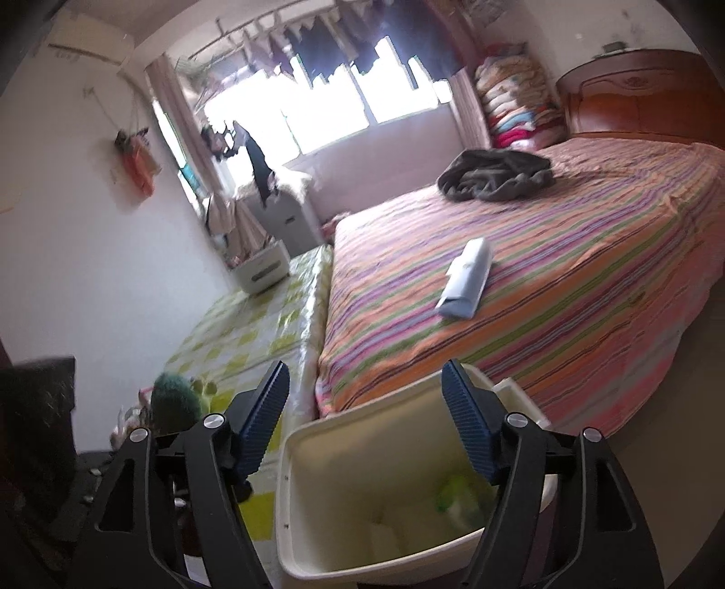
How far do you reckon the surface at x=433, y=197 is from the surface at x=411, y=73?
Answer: About 1.773 m, straight-line.
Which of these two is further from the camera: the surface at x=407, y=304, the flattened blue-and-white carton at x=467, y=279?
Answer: The surface at x=407, y=304 is deeper.
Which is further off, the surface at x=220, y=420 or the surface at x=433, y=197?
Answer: The surface at x=433, y=197 is farther.
